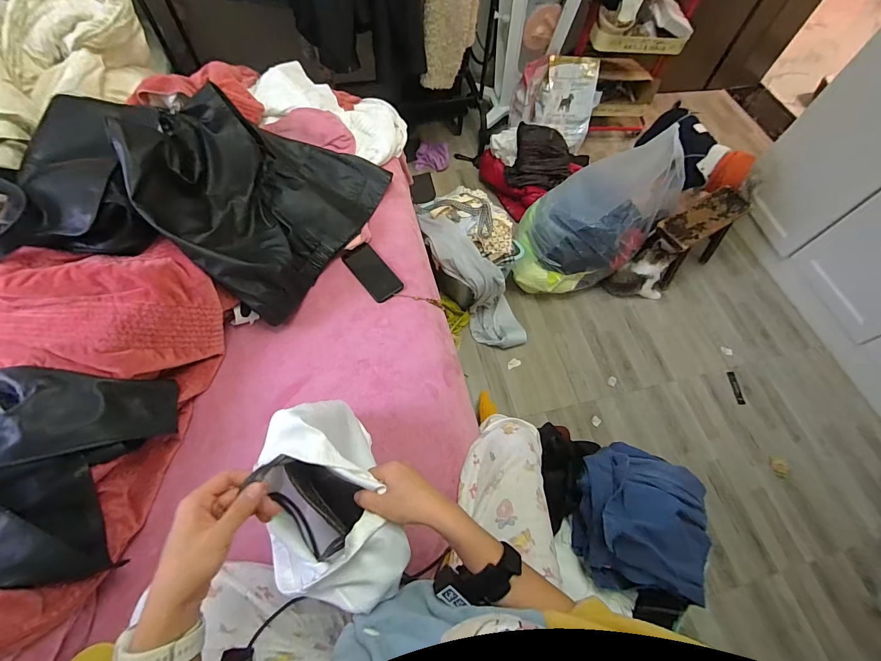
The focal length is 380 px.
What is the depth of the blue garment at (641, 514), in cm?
77.9
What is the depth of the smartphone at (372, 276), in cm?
92.4
